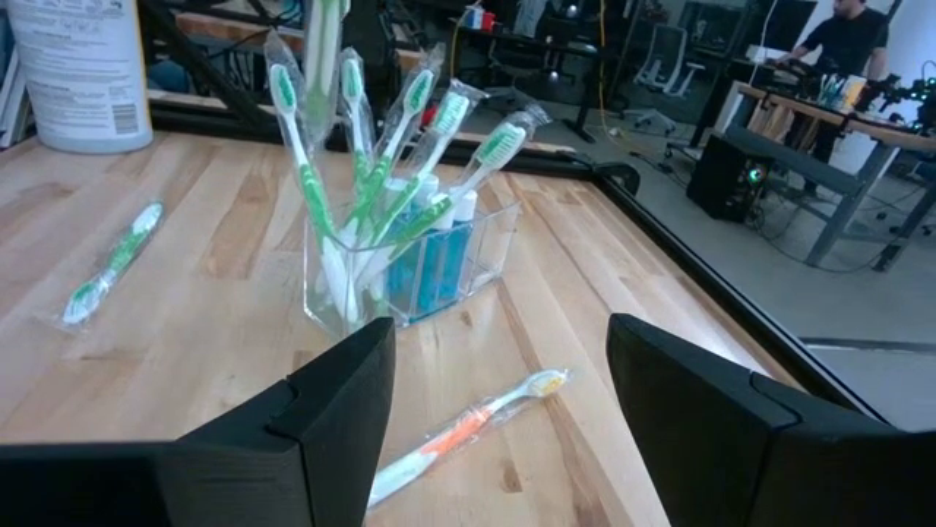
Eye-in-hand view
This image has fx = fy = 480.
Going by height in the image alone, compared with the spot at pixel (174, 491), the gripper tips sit higher.
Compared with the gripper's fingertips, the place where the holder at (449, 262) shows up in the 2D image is higher.
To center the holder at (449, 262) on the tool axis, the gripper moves 23 millimeters to the left and 73 millimeters down.
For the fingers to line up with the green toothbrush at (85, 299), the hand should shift 265 millimeters to the left.
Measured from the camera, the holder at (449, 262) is 360 millimeters away.
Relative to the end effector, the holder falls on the left.
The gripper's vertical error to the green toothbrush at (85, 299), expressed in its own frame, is 80 millimeters down.
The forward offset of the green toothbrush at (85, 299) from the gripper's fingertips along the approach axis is 191 millimeters.
